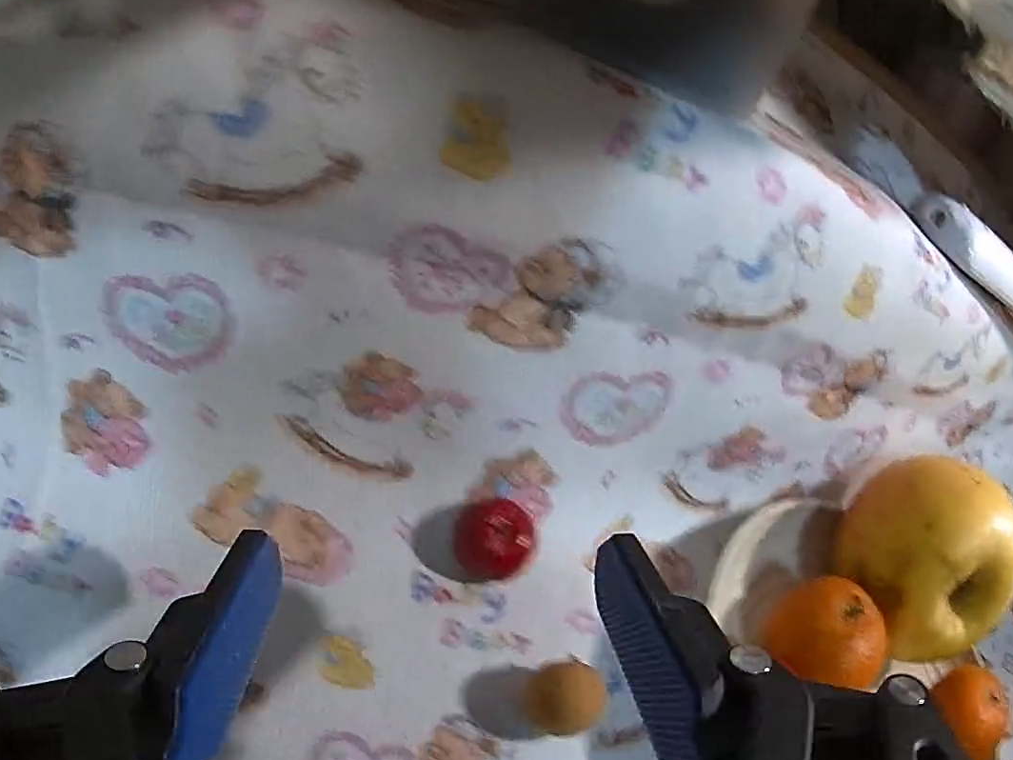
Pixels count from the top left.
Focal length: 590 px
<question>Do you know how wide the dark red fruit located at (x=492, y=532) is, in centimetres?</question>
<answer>Just about 2.5 centimetres.</answer>
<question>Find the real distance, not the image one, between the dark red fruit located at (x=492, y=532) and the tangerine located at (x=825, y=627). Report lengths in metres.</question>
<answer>Just about 0.120 metres.</answer>
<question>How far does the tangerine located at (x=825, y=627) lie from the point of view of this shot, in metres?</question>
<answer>It's 0.151 metres away.</answer>
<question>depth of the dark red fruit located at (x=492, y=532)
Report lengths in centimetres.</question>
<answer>Somewhere near 17.2 centimetres.</answer>
